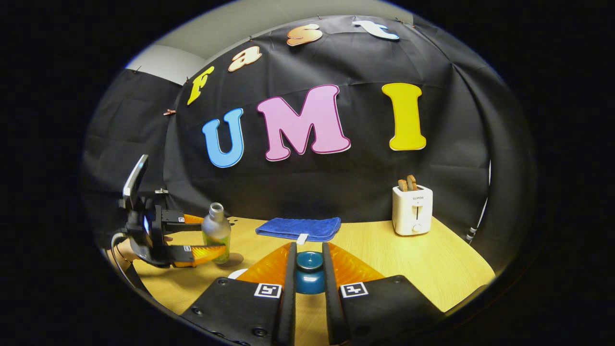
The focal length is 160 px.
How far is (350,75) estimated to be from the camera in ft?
1.669

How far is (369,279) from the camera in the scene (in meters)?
0.070

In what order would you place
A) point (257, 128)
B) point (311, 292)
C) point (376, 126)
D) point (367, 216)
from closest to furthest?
point (311, 292), point (376, 126), point (367, 216), point (257, 128)

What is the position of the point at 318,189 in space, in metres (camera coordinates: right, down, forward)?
(0.043, 0.058, 0.672)

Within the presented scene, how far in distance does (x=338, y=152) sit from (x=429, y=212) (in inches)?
16.76

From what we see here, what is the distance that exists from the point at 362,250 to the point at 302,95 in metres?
0.723

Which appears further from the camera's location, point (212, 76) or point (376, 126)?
point (212, 76)

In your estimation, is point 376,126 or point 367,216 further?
point 367,216

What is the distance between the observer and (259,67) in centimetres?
64.8

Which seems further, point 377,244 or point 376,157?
point 376,157

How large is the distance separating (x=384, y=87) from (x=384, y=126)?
0.192 m

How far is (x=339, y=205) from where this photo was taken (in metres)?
0.663

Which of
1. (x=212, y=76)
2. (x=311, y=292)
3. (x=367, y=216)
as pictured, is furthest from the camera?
(x=212, y=76)

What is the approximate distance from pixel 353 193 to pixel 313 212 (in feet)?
0.707

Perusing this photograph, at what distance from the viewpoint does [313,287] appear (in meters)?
0.084

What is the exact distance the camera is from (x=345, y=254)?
0.362 ft

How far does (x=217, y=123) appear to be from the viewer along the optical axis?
77.9 cm

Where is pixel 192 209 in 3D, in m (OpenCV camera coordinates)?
(-0.902, 0.280, 0.917)

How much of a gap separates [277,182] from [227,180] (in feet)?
1.157

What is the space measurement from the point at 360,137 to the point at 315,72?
1.362 feet

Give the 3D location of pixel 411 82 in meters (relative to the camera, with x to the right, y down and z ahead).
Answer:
(0.422, -0.443, 0.409)

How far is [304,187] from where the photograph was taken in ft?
2.269

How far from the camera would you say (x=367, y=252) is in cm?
38.4
